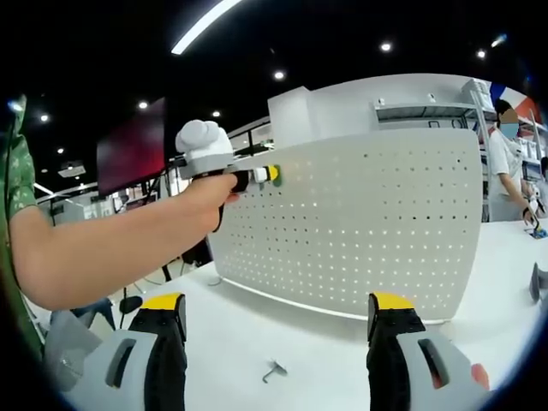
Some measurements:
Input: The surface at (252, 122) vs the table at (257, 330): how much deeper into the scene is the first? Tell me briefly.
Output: 359.7 cm.
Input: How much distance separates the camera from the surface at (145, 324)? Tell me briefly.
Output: It's about 6.3 cm away.
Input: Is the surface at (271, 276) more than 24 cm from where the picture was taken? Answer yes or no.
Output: yes
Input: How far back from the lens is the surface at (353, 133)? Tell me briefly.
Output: About 235.8 cm from the camera.
